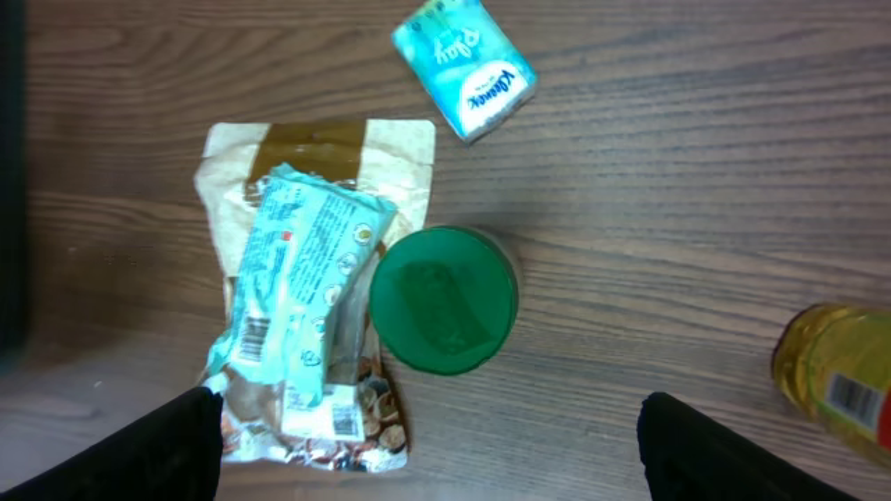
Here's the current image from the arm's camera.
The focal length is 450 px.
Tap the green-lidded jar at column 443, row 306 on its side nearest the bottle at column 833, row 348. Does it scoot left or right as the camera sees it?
Left.

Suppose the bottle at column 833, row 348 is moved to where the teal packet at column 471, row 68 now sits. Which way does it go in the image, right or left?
Left.

